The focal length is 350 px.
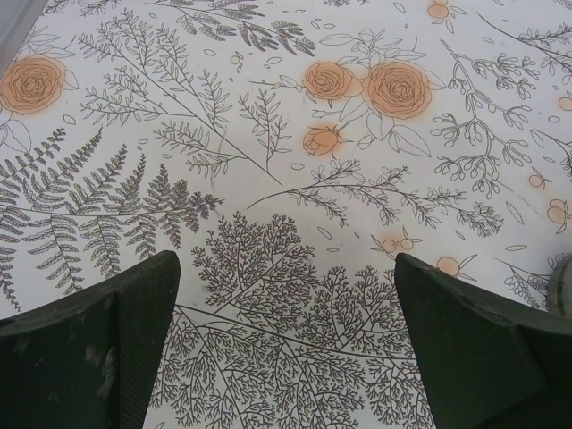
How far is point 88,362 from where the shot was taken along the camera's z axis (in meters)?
0.082

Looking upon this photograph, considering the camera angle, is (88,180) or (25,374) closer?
(25,374)

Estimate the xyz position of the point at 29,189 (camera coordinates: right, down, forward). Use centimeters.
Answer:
(-13.7, -1.4, 18.8)

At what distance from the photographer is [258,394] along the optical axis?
158 mm

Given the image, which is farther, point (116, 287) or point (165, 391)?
point (165, 391)

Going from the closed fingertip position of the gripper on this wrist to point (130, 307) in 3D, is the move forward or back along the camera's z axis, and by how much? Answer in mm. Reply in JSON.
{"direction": "back", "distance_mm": 46}

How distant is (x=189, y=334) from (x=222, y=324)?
0.053ft

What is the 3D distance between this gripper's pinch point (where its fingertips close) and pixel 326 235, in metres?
0.037

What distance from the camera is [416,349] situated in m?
0.123

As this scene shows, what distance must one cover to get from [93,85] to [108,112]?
0.86 inches

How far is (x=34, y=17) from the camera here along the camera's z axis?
22.1cm

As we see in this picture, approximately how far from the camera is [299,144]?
0.636 ft

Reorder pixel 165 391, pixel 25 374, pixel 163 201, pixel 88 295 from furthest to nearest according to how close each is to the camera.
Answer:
1. pixel 163 201
2. pixel 165 391
3. pixel 88 295
4. pixel 25 374

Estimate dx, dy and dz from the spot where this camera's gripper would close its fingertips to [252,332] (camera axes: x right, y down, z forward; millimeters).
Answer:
(-16, 37, 17)

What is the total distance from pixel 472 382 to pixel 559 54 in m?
0.221

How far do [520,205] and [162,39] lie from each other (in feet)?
0.746

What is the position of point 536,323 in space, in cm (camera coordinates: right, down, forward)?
(5.3, 2.3, 7.2)

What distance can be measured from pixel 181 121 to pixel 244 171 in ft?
0.156

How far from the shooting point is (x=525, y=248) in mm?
176

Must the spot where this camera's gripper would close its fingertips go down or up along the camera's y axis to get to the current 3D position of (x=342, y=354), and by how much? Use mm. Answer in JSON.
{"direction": "down", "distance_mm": 46}

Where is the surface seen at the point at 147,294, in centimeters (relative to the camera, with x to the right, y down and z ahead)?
(-4.5, 2.6, 11.5)

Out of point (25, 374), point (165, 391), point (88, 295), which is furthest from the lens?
point (165, 391)

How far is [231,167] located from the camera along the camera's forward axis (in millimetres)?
190

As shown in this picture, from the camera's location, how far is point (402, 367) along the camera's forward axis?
0.528 feet

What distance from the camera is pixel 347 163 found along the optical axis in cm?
19.0

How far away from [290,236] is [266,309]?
3.8 centimetres

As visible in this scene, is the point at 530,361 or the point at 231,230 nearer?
the point at 530,361
